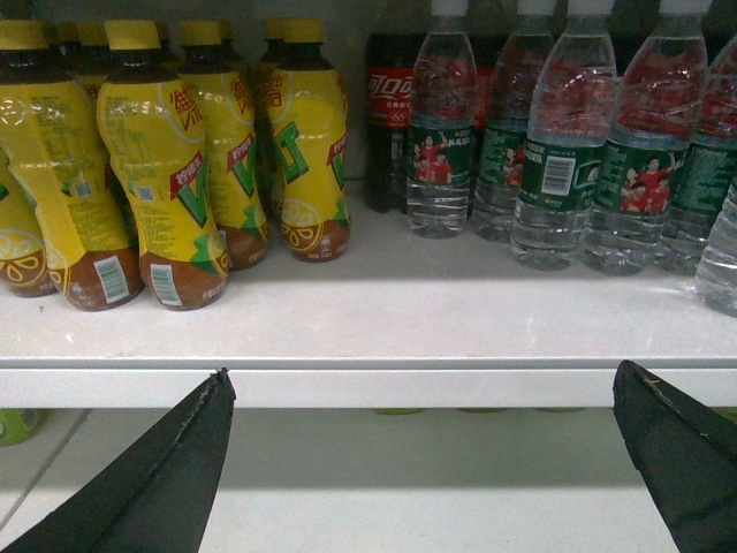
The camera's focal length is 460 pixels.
Would you say the green wrap label at pixel column 559, row 175 is less than 0.76m from the gripper's fingertips?
Answer: yes
